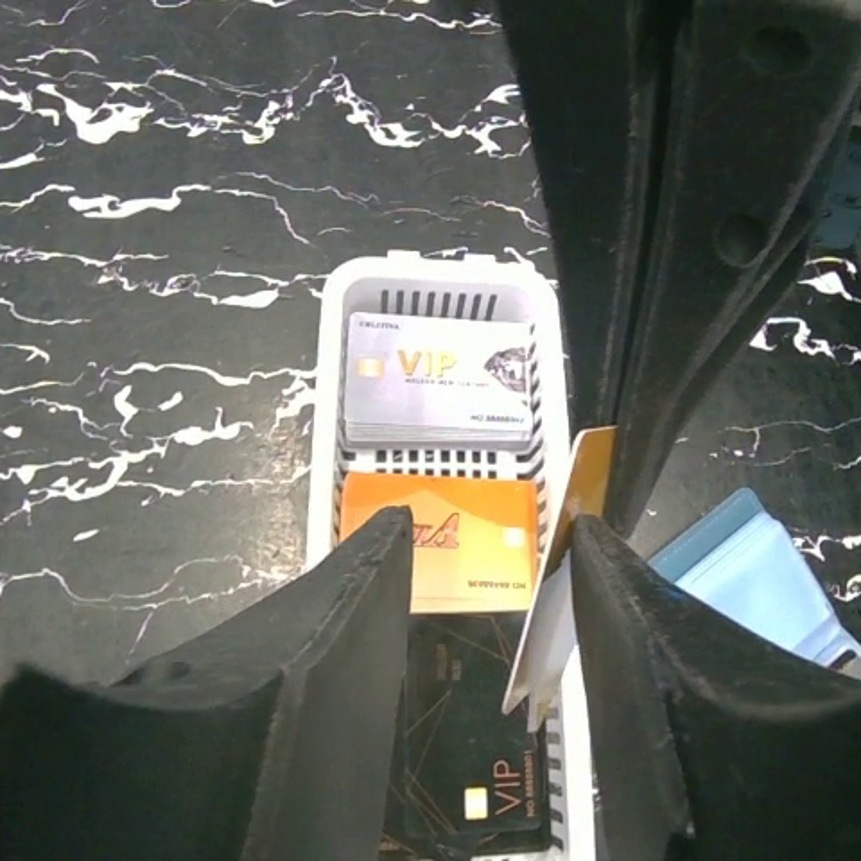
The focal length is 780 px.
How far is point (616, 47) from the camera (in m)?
0.104
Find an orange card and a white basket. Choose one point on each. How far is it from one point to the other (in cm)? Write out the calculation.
Orange card: at (472, 512), depth: about 34.4 cm
White basket: at (472, 287), depth: about 36.7 cm
Gap in the image plane: about 10.4 cm
Depth gap = 36.7 - 34.4 = 2.3 cm
Straight-line distance = sqrt(gap in the image plane^2 + depth gap^2) = sqrt(10.4^2 + 2.3^2) = 10.7 cm
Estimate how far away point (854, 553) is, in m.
0.385
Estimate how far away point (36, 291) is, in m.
0.367
